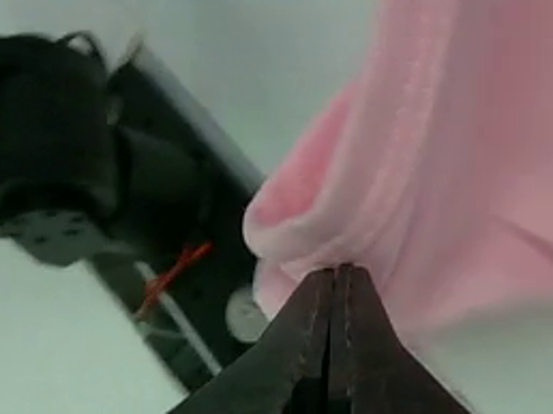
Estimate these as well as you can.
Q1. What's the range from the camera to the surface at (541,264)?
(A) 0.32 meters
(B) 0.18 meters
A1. (A)

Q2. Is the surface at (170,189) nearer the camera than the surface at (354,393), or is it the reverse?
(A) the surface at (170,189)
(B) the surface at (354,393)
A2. (B)

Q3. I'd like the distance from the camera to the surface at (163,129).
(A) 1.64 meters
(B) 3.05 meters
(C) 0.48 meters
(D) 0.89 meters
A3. (C)

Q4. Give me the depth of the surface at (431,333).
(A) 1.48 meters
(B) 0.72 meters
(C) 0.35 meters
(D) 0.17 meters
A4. (C)

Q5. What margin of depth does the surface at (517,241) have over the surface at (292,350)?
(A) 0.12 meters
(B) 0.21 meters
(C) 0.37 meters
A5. (B)

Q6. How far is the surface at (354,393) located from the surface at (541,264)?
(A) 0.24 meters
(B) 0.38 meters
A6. (A)

